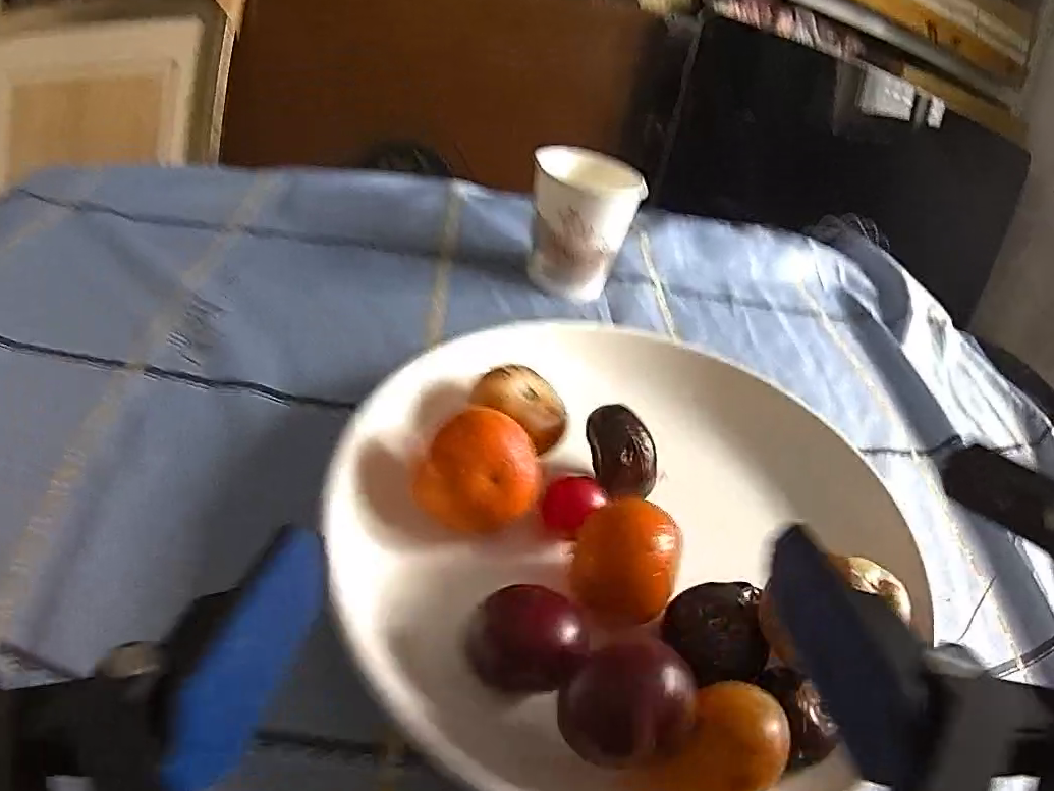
Input: If an editor dragged the two together until they overlapped, respecting occlusion by depth, which of the paper cup at pixel (x=588, y=194) or the orange at pixel (x=480, y=466) would stay fully visible?
Output: the orange
Input: Counting pixel rows from the top of the image, which of the paper cup at pixel (x=588, y=194) or the orange at pixel (x=480, y=466) has the lower row index?
Output: the paper cup
Input: If the arm drove the camera straight at either of the orange at pixel (x=480, y=466) or the paper cup at pixel (x=588, y=194) at the same speed, which would leave more time to stop before impact?
Output: the paper cup
